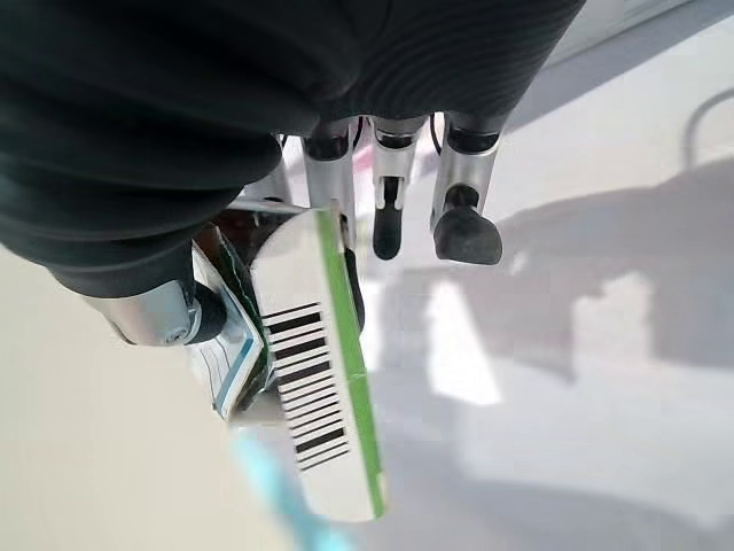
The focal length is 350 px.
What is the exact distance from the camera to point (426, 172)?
1.041 ft

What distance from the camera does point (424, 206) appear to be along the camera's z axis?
1.038 feet

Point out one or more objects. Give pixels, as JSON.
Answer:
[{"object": "barcode", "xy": [314, 379]}]
